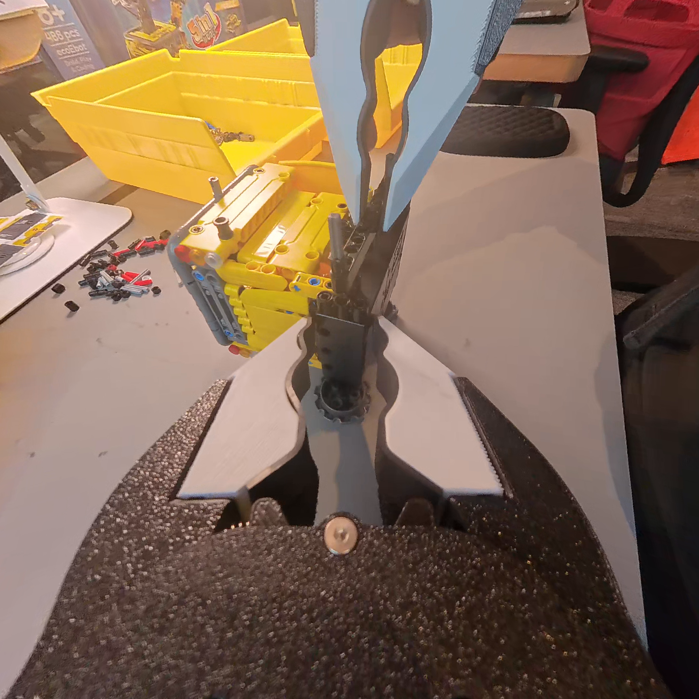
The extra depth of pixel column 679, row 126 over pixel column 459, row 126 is 109.4 centimeters.
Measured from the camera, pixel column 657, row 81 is 65.0 centimeters away.
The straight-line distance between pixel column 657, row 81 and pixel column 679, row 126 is 144.9 centimeters.
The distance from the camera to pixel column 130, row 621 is 4.2 centimeters.
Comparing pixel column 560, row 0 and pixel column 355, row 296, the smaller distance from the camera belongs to pixel column 355, row 296.
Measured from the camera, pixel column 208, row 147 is 29.1 centimeters away.
